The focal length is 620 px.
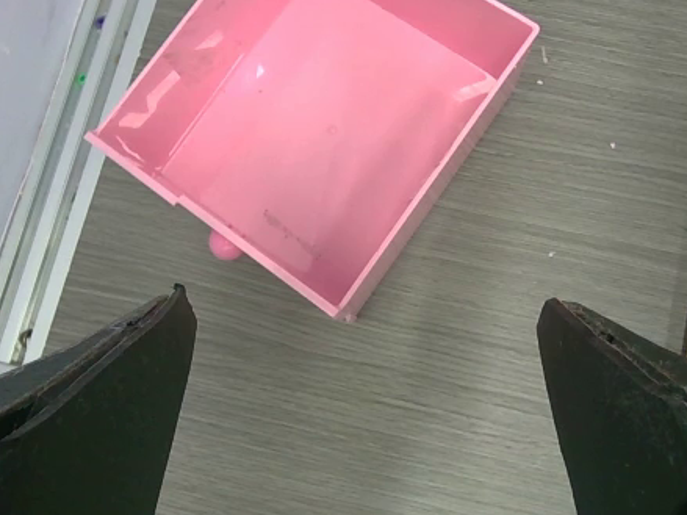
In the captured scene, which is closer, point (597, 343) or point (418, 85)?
point (597, 343)

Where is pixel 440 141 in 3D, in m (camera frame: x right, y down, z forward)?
(0.056, -0.066, 0.347)

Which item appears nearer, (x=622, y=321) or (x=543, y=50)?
(x=622, y=321)

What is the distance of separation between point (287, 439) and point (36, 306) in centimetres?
17.7

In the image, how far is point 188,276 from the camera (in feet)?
1.175

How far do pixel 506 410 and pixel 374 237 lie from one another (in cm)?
11.8

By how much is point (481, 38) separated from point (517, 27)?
0.034 meters

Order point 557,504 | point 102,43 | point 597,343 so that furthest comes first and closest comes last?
point 102,43 → point 557,504 → point 597,343

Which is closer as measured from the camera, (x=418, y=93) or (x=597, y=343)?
(x=597, y=343)

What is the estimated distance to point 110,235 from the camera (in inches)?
14.48

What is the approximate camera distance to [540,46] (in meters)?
0.351

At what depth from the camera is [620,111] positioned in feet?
1.112

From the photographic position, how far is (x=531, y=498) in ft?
1.039

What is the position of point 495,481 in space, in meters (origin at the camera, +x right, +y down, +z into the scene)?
(0.080, 0.117, 0.320)

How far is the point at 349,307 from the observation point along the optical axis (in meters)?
0.294

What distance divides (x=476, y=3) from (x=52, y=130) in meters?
0.289

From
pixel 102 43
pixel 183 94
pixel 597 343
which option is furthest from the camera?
pixel 102 43

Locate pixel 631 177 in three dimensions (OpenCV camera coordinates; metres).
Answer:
(0.162, -0.045, 0.333)

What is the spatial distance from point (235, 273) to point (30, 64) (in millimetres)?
206

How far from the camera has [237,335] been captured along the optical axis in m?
0.350

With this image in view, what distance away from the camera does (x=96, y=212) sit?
371 mm

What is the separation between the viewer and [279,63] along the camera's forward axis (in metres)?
0.366

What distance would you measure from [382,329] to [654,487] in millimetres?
252
